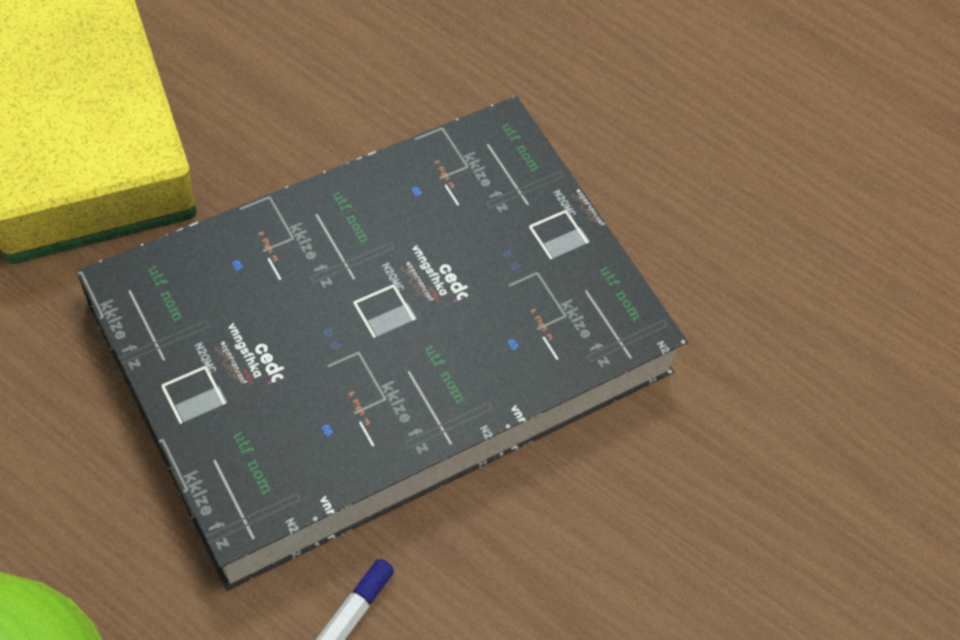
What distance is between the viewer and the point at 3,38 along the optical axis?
50.7cm

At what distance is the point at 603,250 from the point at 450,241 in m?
0.055

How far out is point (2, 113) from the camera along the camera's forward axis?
0.491 metres

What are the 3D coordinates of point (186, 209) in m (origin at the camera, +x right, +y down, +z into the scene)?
(-0.109, -0.041, 0.505)

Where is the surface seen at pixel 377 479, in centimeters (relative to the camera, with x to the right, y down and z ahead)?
(-3.3, 5.2, 44.2)

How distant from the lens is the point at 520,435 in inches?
18.57

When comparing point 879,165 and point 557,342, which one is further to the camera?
point 879,165

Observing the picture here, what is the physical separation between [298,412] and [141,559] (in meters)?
0.070

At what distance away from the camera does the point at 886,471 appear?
48.5cm

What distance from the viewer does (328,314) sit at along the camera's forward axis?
18.51 inches

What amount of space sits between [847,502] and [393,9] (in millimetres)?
271

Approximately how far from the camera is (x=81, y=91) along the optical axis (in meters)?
0.498

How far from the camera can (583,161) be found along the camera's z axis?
540mm

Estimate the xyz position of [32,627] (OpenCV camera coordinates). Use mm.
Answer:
(-121, 83, 369)

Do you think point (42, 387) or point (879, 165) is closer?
point (42, 387)

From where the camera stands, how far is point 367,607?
0.441 metres

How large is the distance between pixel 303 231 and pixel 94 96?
93mm

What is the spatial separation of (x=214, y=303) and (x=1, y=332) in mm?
80

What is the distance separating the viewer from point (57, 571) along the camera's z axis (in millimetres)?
443

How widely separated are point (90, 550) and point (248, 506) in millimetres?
58
